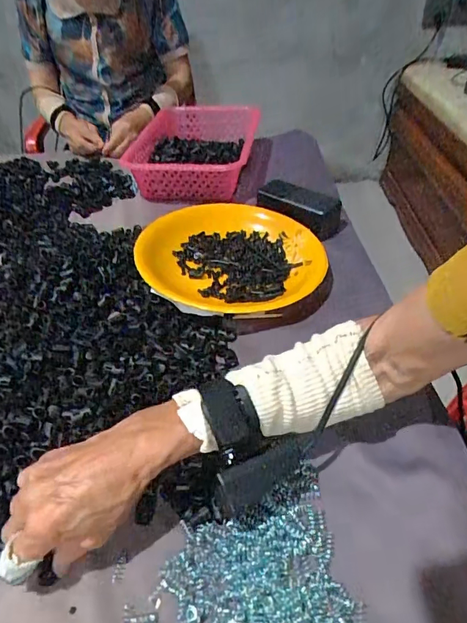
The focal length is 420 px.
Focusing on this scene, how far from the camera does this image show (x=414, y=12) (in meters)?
1.585

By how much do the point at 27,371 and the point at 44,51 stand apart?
3.154 ft

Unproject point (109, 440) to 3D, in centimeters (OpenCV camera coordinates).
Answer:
(-8.9, 9.3, 30.5)

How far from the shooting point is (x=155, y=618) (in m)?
0.295

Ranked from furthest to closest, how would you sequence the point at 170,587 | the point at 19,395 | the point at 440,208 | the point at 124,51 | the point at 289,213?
the point at 440,208
the point at 124,51
the point at 289,213
the point at 19,395
the point at 170,587

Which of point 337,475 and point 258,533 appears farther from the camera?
point 337,475

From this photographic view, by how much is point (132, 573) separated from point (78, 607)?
0.041 metres

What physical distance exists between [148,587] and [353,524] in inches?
6.37

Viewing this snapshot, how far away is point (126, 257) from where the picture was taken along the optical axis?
22.26 inches

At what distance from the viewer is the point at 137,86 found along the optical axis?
39.51 inches

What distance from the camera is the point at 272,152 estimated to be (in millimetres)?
1026

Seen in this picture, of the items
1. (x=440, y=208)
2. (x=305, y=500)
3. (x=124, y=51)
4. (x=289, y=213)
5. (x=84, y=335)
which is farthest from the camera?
(x=440, y=208)

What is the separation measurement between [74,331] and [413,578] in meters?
0.382

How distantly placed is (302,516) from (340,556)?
0.038m

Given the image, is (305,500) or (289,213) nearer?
(305,500)

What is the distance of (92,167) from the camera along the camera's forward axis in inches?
32.73

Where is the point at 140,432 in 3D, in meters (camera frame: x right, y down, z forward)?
(-0.067, 0.088, 0.305)

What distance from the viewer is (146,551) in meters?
0.328

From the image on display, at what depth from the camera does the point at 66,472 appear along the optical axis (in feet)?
0.949

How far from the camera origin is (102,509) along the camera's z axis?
28.4 centimetres

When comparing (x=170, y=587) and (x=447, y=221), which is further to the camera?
(x=447, y=221)

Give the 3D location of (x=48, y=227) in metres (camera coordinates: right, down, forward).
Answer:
(-0.292, -0.133, 0.668)

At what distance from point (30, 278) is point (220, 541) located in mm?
395
